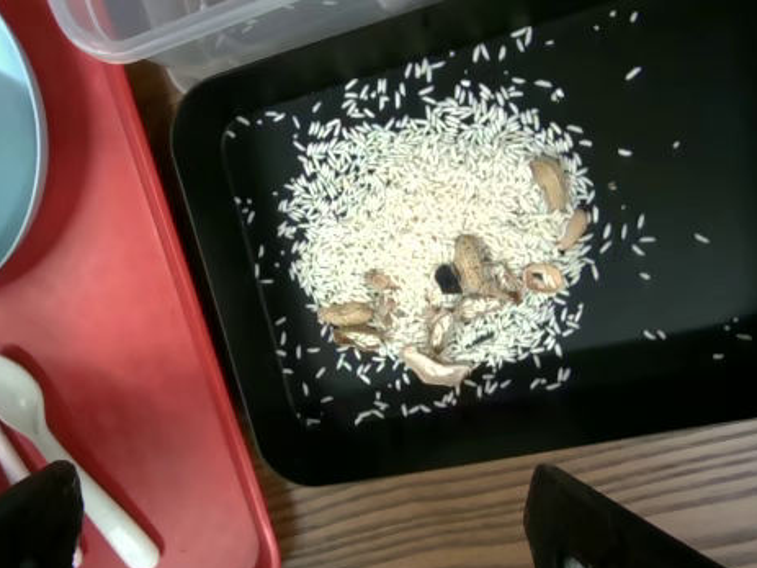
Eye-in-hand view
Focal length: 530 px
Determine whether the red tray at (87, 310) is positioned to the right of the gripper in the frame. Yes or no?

No.

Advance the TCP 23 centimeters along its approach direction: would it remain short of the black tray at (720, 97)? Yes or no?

No.

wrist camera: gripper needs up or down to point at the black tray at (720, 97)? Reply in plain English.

Move up in the image.

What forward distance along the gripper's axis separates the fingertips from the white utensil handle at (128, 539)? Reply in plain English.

14.5 centimeters more.

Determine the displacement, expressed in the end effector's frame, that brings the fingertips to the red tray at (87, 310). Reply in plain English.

Go 11.8 centimeters left, 5.7 centimeters down and 18.6 centimeters forward.

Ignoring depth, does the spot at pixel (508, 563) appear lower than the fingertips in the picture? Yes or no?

Yes.

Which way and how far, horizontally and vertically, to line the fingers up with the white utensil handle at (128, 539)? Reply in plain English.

Shift 10.1 centimeters left and 18.4 centimeters down.

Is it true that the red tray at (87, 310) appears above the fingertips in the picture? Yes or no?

Yes.

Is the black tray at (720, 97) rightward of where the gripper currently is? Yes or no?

Yes.

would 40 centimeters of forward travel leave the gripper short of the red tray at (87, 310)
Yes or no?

No.

